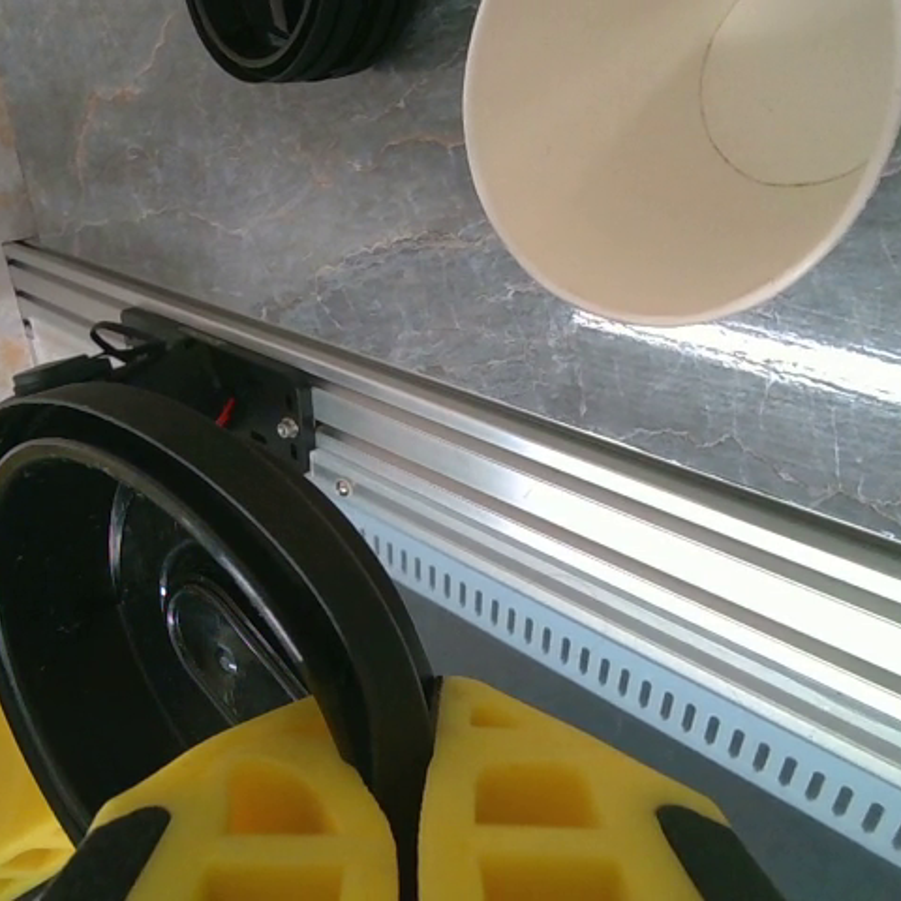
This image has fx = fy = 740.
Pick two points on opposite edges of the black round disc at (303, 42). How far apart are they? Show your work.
True span ≈ 7.8 cm
Endpoints: (201, 42), (395, 42)
Apparent span = 395 - 201 = 194 px
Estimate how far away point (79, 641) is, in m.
0.133
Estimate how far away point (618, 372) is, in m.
0.294
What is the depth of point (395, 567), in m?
0.451
